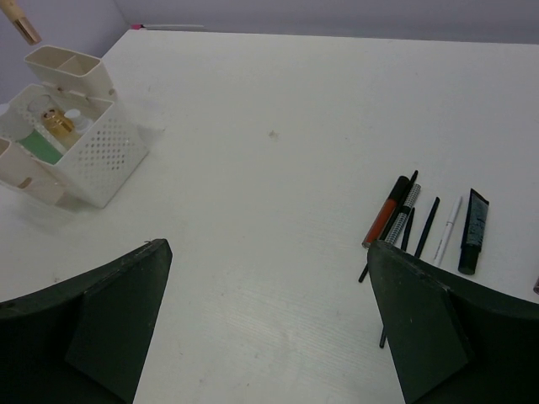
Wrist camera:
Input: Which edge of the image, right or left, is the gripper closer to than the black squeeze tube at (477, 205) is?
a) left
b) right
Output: a
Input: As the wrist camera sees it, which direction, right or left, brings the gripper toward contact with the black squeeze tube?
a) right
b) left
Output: a
